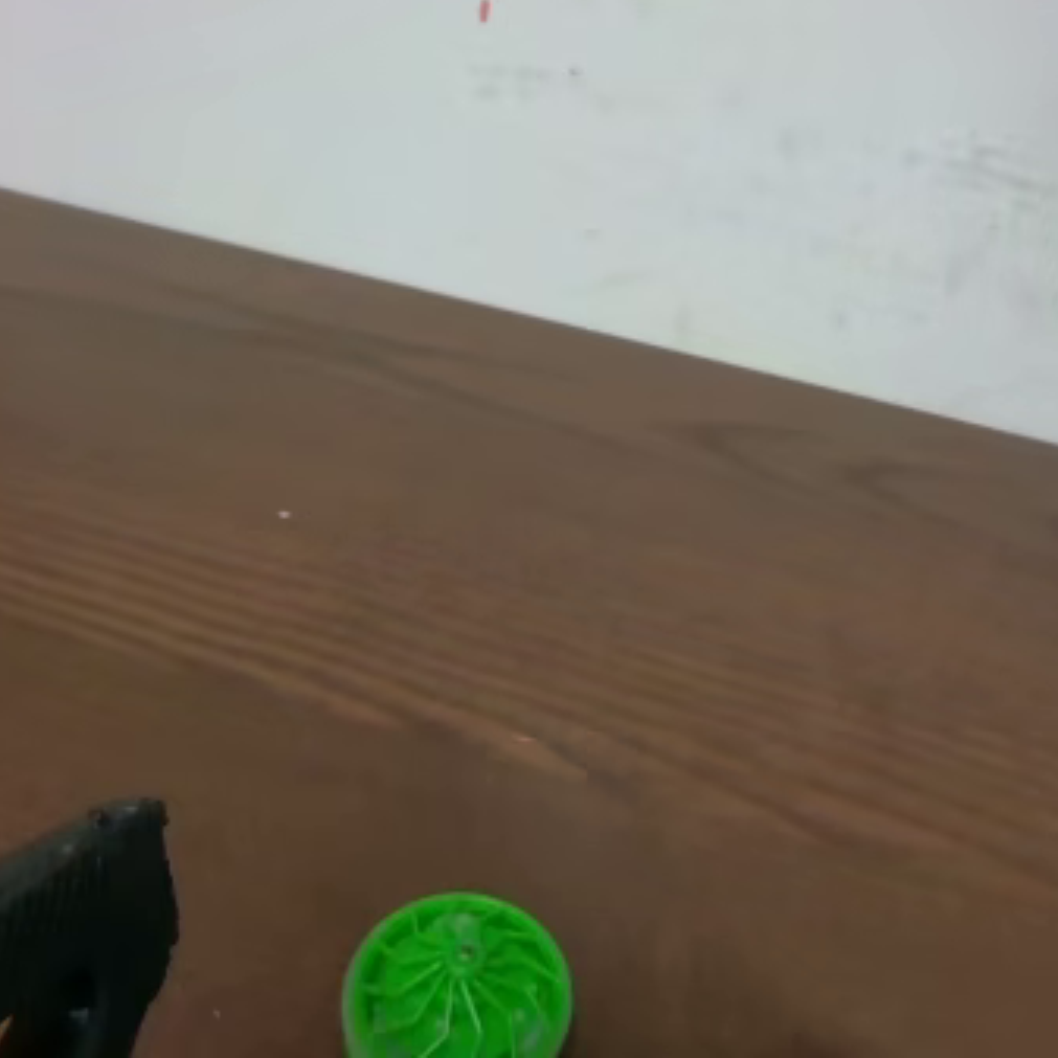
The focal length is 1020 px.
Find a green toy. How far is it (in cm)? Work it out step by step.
Position in the image: (459, 990)
Edge pixels: (346, 974), (569, 974)
Span in pixels = 569 − 346 = 223 px
Real span ≈ 5.1 cm
Depth = focal length × real span ÷ span in pixels = 1020 × 5.1 ÷ 223 = 23.3 cm
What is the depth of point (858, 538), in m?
0.48
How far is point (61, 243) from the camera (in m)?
0.59
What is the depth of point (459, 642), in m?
0.37
